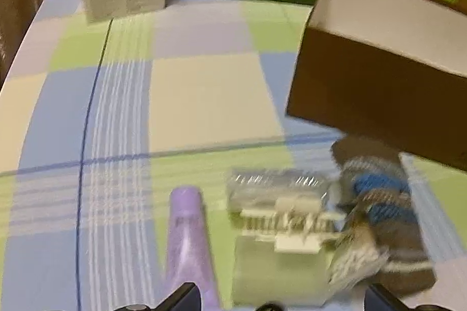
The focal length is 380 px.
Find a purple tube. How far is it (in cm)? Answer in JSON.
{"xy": [188, 261], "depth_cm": 28.1}
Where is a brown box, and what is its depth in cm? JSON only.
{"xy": [394, 66], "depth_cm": 34.2}
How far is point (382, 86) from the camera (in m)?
0.364
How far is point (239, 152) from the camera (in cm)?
38.2
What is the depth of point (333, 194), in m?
0.358
